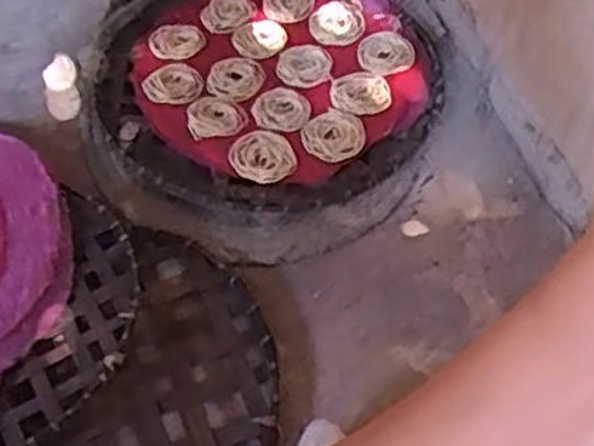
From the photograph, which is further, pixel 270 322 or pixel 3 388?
pixel 270 322

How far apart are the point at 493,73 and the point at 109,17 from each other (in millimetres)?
489

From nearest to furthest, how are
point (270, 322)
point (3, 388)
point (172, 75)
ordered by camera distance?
point (3, 388), point (270, 322), point (172, 75)

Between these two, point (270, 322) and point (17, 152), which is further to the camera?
point (17, 152)

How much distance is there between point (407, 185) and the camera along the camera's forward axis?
2.930 feet

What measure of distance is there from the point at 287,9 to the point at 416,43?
0.586 feet

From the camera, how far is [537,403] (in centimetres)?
22.5

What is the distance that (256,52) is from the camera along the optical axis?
1.011 m

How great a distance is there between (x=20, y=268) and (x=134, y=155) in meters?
0.188

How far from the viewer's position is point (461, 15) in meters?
0.997

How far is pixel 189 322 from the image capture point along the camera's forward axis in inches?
30.20

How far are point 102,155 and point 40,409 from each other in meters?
0.312

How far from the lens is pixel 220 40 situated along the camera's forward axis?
3.391ft

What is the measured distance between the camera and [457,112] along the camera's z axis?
950mm

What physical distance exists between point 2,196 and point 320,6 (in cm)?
47.2

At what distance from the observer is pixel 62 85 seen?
3.199 feet

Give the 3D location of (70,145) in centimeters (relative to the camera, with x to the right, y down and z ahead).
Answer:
(-24.8, -8.6, 90.4)

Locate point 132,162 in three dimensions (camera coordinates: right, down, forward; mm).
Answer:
(-180, -67, 900)

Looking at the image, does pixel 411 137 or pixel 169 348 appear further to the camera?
pixel 411 137

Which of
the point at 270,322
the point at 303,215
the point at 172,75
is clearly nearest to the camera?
the point at 270,322

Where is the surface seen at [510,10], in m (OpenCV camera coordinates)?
(0.233, -0.232, 0.884)

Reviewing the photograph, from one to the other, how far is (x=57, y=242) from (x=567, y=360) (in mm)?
665

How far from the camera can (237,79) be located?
978 millimetres
